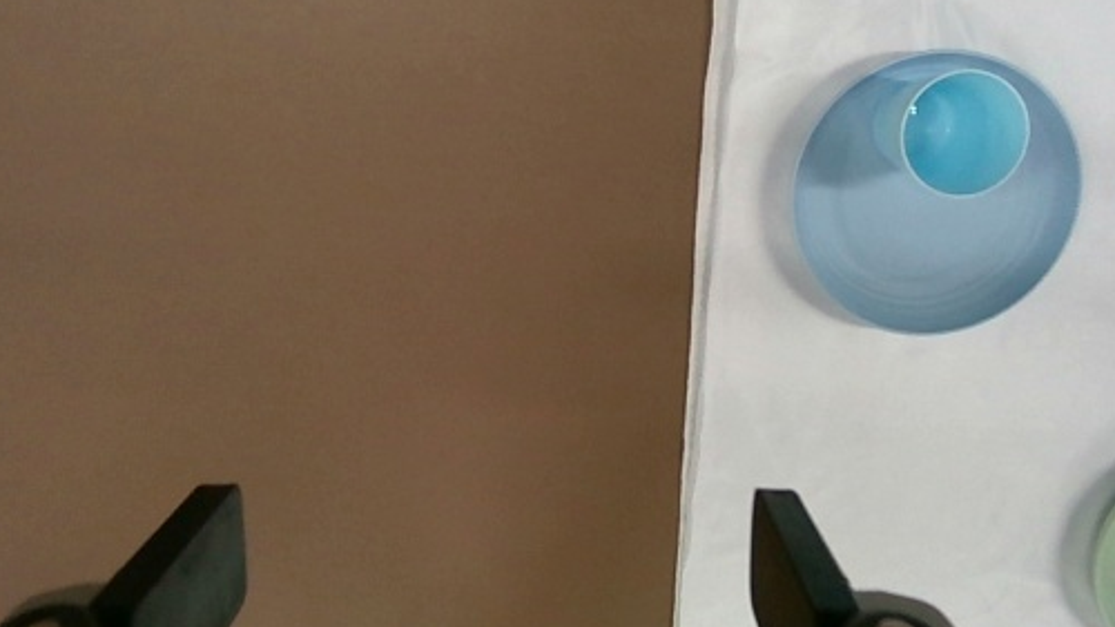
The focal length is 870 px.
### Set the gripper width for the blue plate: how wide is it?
198 millimetres

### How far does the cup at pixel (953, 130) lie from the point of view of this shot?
577 millimetres

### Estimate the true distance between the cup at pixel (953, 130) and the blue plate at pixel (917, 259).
98 millimetres

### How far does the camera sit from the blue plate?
617 millimetres

